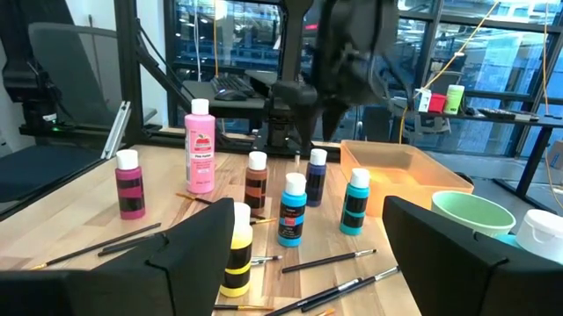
(1) How far forward until the jaws are level with the yellow bottle at (x=235, y=284)? (Unit: centimeters) Leave out the unit.
Solution: 13.5
(2) The tall pink bottle at (x=198, y=121): how far in front of the fingers, along the direction the hand points? (Unit: centimeters) Leave out the unit.
Solution: 36.1
(3) How far is the yellow bottle at (x=235, y=284) laterally from where the fingertips are? (Unit: centimeters)
Solution: 6.4 left
(4) Please estimate how far the small paint bottle at (x=294, y=197) lies ahead of the gripper tips along its pointing axis. (Unit: centimeters) Leave out the unit.
Solution: 22.7
